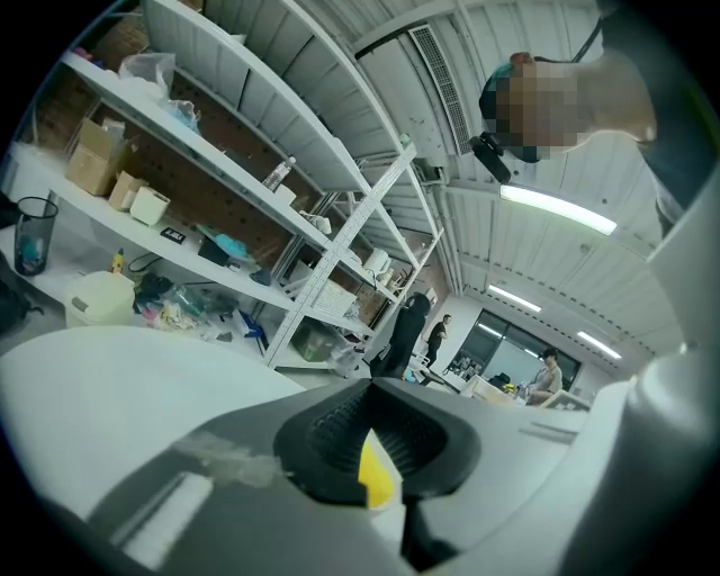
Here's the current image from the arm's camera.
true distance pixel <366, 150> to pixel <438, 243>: 2.33 m
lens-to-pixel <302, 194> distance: 1.27 m
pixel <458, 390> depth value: 3.80 m
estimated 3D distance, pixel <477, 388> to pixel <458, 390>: 2.74 m
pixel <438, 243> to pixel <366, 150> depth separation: 1.86 m
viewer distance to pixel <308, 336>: 1.26 m
